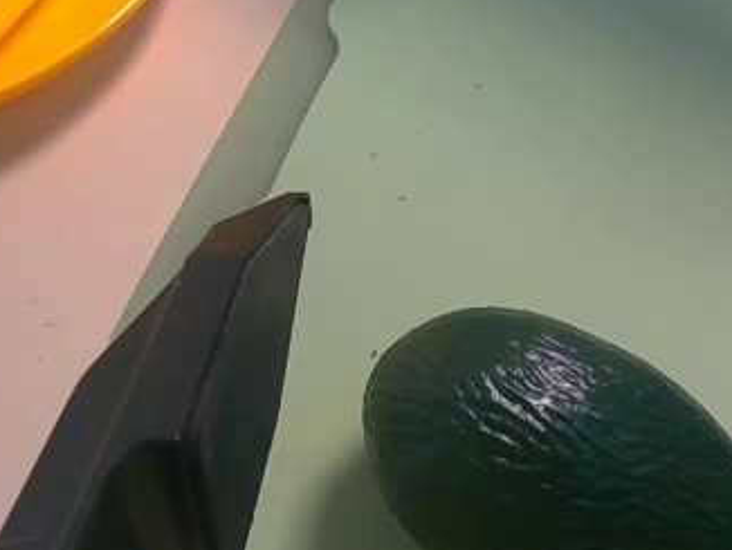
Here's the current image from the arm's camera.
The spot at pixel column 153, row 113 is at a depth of 0.268 meters.
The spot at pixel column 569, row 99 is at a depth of 0.258 meters.
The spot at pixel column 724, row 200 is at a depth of 0.234 meters.
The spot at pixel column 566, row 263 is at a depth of 0.229 meters.
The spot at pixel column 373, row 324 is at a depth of 0.223 meters.
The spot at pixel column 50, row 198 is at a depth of 0.254 meters.
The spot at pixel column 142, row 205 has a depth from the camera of 0.250 meters.
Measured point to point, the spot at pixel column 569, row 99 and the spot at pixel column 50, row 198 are 0.149 meters apart.
